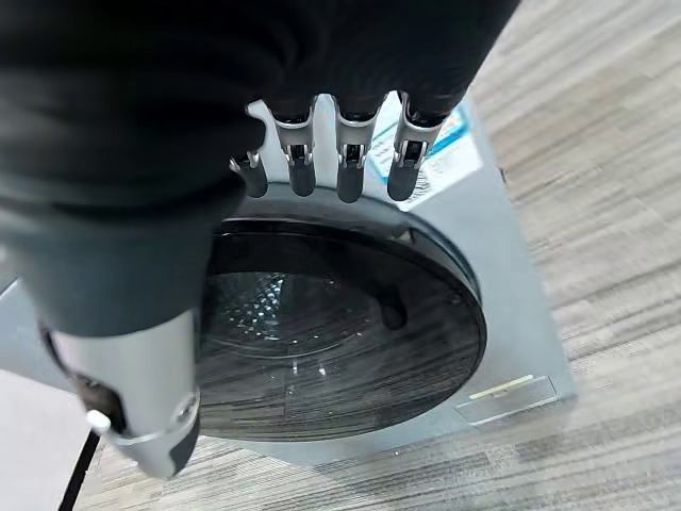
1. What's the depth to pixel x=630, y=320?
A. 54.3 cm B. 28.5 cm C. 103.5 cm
A.
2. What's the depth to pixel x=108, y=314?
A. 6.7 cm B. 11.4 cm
A.
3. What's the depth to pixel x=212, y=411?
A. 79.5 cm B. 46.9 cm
B.
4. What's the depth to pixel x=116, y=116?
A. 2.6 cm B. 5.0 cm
B.
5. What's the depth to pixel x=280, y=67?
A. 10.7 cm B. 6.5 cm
B.
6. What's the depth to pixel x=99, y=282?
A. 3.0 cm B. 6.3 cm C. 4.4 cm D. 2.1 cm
B.
